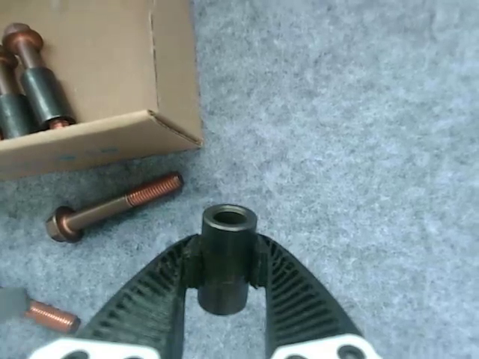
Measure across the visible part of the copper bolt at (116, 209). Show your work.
Actual size ≈ 6.9 cm
Edge pixels: (47, 231), (173, 192)
Size in pixels = sqrt((173 - 47)^2 + (231 - 192)^2) = 132 px
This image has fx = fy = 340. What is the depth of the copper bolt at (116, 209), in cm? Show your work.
Depth = focal length * actual size / size in pixels = 340 * 6.9 / 132 = 17.8 cm
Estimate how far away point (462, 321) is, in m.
0.140
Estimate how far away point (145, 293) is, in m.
0.088
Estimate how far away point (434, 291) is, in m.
0.144
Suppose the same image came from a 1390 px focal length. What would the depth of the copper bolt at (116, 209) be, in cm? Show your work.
Depth = focal length * actual size / size in pixels = 1390 * 6.9 / 132 = 72.7 cm
